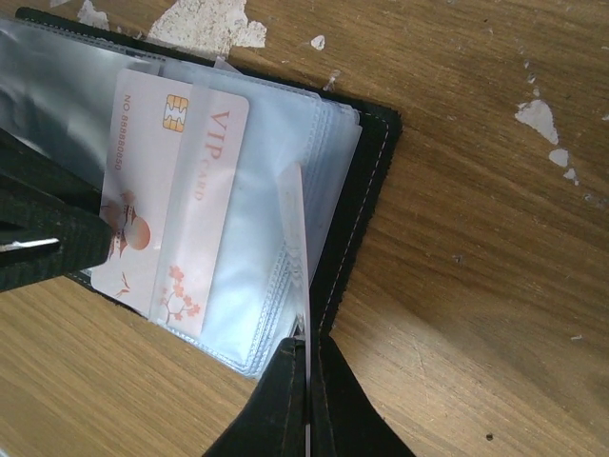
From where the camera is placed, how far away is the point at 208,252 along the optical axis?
126 mm

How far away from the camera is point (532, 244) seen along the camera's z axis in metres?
0.106

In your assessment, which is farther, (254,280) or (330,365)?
(254,280)

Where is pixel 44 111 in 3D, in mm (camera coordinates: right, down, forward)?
(-101, -46, 142)

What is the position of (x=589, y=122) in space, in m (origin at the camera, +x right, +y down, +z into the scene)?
(0.075, -0.028, 0.097)

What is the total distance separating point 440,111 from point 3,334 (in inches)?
9.12

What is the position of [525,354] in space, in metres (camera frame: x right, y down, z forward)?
(0.066, 0.038, 0.111)

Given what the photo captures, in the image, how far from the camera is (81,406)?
181 millimetres

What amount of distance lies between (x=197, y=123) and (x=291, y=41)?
0.040 m

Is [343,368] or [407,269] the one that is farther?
[407,269]

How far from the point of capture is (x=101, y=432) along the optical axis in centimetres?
17.9

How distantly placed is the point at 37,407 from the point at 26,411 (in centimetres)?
1.0

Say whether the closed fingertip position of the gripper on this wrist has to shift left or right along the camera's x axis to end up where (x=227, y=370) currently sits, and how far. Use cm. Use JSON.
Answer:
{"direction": "left", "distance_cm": 3.2}

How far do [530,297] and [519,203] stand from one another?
0.092 feet

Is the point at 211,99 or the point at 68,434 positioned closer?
the point at 211,99

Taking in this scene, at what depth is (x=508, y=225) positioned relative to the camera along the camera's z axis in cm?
10.7

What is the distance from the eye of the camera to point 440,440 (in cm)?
12.4

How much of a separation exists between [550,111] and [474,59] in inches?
0.98

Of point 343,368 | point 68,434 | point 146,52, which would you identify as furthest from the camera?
point 68,434

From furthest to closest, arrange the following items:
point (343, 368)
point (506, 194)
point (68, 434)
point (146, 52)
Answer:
point (68, 434)
point (146, 52)
point (506, 194)
point (343, 368)

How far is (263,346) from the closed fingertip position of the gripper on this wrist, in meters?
0.035

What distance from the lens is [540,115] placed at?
100 mm

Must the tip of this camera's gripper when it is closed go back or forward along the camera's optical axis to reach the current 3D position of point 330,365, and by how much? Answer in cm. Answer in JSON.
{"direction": "back", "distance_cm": 2.1}

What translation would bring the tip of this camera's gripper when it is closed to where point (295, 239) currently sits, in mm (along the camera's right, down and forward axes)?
(-4, -30, 20)

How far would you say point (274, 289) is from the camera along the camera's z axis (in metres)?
0.122

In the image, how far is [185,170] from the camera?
0.123m

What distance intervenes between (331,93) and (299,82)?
12 mm
